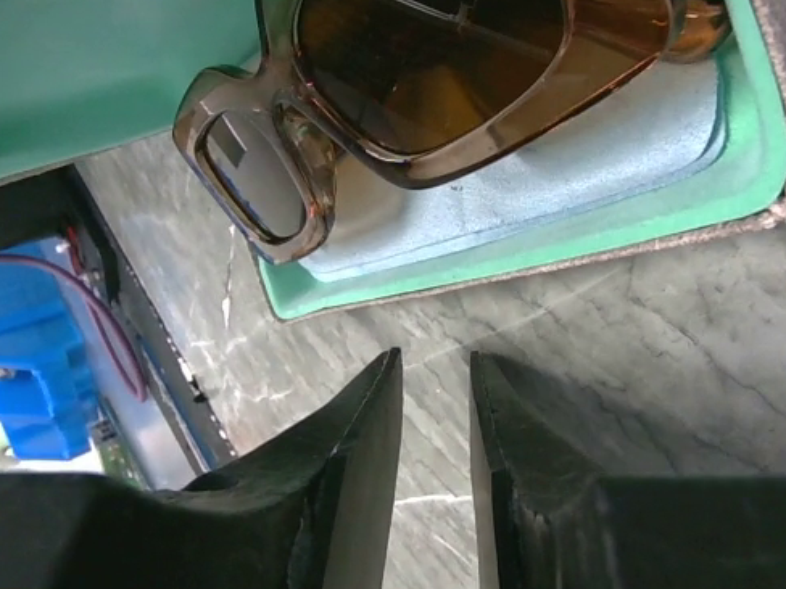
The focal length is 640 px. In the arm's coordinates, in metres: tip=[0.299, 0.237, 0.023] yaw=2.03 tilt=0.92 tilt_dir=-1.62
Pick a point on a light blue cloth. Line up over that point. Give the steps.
Light blue cloth: pixel (651, 134)
Where the gripper would land: (465, 352)
Error right in the picture ≈ 0.045 m
Error up in the picture ≈ 0.062 m
Picture right, in the arm's axes = (cos(yaw), sin(yaw)) = (cos(2.03), sin(2.03)) = (-0.443, 0.896)
Picture up, in the arm's axes = (-sin(yaw), cos(yaw)) = (-0.896, -0.443)
Move = error right * picture right + error up * picture up = 0.045 * (-0.443, 0.896) + 0.062 * (-0.896, -0.443) = (-0.075, 0.013) m
Target = tip + move = (0.299, 0.237) + (-0.075, 0.013) = (0.224, 0.250) m
Length of the move = sqrt((-0.075)^2 + 0.013^2) = 0.076 m
Lined up before moving (within 0.02 m)? 0.076 >= 0.02, so no
